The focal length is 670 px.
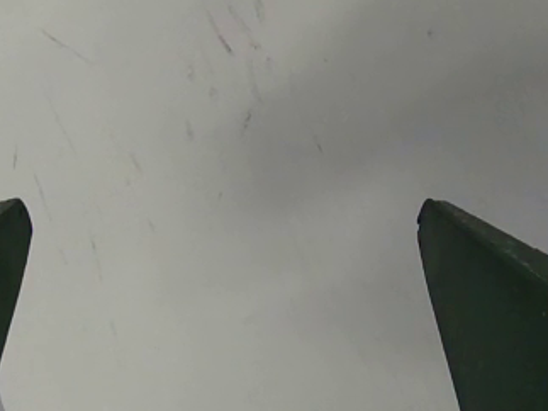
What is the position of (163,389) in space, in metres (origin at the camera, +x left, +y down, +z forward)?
(0.048, 0.078, 0.292)

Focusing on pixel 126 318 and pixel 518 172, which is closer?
pixel 518 172

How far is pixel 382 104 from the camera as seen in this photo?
0.196 m

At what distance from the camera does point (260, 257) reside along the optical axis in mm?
239

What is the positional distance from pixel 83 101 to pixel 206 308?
10.6cm

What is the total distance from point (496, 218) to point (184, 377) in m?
0.154

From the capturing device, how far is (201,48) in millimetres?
236

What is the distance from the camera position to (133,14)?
0.256 meters

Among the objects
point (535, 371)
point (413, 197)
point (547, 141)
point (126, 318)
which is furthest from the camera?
point (126, 318)

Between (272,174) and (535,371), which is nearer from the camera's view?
(535,371)

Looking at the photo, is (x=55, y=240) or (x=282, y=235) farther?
(x=55, y=240)

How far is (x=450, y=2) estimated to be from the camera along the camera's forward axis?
17.6cm

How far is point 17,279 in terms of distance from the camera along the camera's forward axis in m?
0.143

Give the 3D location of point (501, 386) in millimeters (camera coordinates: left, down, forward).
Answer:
(-36, 29, 112)

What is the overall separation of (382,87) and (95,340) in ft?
0.649

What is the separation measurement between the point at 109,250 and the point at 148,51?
0.094 m

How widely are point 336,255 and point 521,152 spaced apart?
69 mm

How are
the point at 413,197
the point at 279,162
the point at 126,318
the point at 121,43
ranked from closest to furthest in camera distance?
the point at 413,197 → the point at 279,162 → the point at 121,43 → the point at 126,318

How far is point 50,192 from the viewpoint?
0.321 metres

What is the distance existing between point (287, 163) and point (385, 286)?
0.050m

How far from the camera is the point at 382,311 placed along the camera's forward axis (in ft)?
0.693

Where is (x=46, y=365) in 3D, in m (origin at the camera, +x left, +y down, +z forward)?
(0.121, 0.085, 0.356)

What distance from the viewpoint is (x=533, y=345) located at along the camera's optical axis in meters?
0.100
